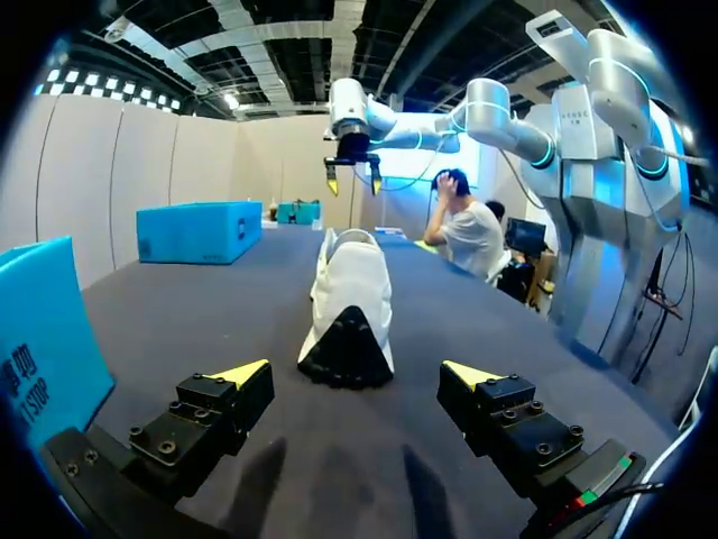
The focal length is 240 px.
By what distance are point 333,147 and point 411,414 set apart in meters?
2.579

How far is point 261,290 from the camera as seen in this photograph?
15.23 inches

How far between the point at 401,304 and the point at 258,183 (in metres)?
2.608

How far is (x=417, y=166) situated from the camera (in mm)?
1986

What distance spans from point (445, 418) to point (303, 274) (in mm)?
393

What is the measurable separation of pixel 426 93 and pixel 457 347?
6119 millimetres

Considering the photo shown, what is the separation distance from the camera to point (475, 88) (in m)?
0.416

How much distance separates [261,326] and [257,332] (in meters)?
0.017

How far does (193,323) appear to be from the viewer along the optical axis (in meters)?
0.250

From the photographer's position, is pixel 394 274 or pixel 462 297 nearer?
pixel 462 297

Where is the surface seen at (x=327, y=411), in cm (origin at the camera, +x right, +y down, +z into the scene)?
(-2.4, 10.9, 16.6)

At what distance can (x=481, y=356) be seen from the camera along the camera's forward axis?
0.251 metres

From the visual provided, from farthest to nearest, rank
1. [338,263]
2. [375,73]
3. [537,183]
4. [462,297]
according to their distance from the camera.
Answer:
[375,73], [537,183], [462,297], [338,263]

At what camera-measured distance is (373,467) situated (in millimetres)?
119

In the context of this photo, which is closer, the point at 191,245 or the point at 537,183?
the point at 191,245

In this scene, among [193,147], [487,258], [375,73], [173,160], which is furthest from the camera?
[375,73]

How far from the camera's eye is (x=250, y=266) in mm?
507

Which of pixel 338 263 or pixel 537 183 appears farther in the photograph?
pixel 537 183

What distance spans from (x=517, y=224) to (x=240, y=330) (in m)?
2.754

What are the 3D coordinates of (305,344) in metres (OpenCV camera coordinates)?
(-0.053, 0.071, 0.233)

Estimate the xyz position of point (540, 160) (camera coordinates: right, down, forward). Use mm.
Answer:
(534, -335, 475)

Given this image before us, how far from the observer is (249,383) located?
0.079 m

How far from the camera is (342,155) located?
51.3 cm
